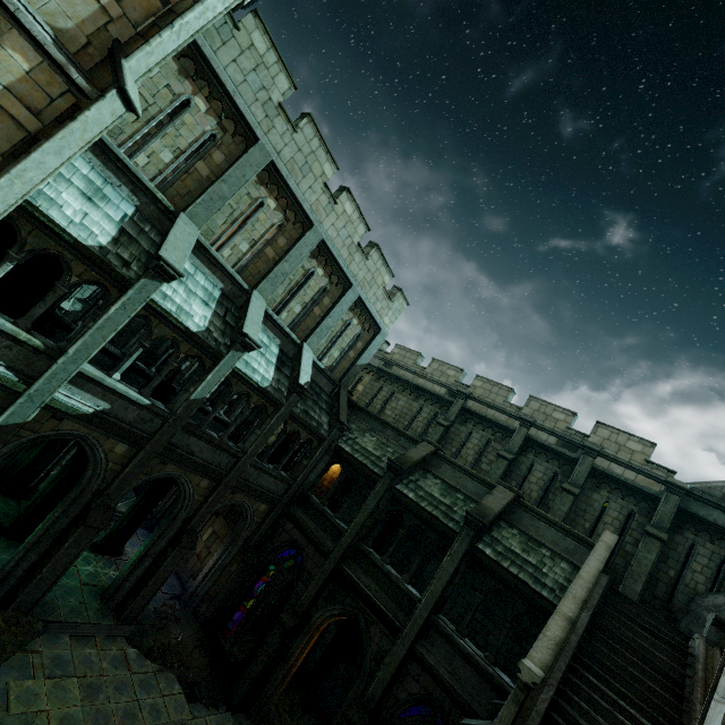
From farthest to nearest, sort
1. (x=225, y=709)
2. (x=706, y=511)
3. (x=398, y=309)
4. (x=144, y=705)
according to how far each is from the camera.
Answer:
(x=398, y=309) > (x=706, y=511) > (x=225, y=709) > (x=144, y=705)

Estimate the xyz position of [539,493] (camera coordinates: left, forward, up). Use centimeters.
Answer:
(-771, 1577, -569)

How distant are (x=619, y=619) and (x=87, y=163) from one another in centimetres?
1778

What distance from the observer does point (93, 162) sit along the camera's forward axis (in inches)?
351

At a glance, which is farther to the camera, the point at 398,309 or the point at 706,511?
the point at 398,309

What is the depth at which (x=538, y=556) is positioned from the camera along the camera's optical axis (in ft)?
37.7

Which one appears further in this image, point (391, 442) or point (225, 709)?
point (391, 442)

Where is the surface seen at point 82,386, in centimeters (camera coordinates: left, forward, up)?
(709, 916, -62)

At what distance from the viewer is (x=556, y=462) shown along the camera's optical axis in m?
16.1

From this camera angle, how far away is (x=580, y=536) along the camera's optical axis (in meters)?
11.6

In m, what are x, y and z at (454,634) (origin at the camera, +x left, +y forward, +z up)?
(-2.70, 10.61, -7.97)

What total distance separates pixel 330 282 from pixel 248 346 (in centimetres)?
518

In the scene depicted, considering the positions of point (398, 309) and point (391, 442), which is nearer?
point (391, 442)

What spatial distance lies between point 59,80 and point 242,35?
19.6ft

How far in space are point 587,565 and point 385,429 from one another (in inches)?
365

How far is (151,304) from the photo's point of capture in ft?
31.3

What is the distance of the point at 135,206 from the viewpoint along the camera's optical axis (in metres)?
9.76

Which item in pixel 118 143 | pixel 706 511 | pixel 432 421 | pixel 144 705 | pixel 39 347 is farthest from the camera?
pixel 432 421

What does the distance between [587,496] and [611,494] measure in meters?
0.85

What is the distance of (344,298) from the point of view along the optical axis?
15.7m

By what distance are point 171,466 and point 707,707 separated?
1244cm

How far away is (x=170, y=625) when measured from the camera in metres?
12.8

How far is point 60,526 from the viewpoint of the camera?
9.95 m
